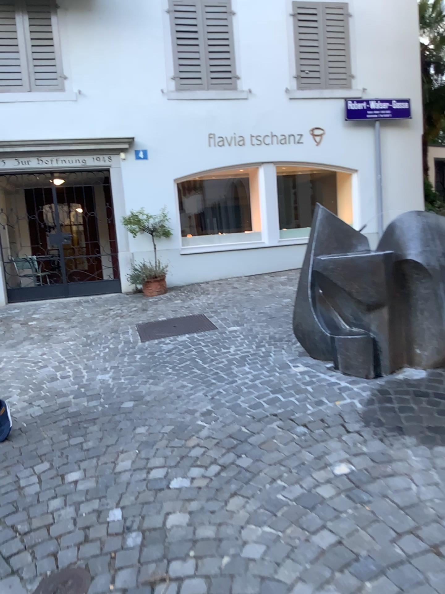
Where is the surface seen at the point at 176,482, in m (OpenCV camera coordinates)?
(-0.22, 0.94, 2.41)

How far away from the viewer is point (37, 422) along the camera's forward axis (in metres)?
3.35

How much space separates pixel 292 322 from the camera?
12.9ft

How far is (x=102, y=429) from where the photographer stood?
3.13 metres

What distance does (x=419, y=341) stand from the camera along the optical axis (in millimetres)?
3299

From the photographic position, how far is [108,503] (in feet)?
7.64

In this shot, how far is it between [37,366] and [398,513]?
3460 millimetres

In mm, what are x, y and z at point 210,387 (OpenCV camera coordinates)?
(-77, 702, 3559)

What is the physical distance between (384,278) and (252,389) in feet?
3.83

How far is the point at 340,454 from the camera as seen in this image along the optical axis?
95.6 inches

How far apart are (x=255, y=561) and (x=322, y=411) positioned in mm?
1225

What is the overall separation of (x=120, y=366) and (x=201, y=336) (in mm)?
954

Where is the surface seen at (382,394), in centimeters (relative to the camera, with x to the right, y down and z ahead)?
(96, 62, 294)

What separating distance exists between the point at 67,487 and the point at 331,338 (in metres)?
1.98

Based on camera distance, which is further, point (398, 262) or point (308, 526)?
point (398, 262)

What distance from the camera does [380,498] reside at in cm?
206

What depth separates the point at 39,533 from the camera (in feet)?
7.16

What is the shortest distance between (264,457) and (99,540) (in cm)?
88

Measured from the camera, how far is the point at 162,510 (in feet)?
7.24
